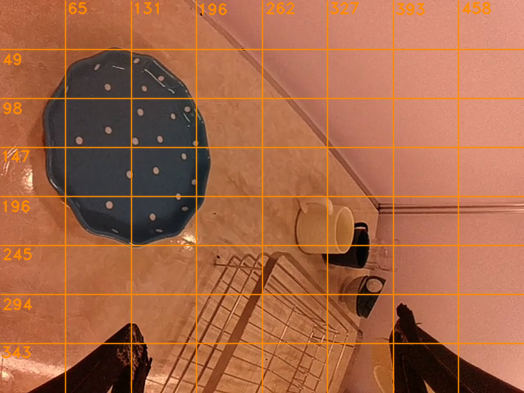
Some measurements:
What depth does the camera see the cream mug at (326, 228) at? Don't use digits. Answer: fifty-two centimetres
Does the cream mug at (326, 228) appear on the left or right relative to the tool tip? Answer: right
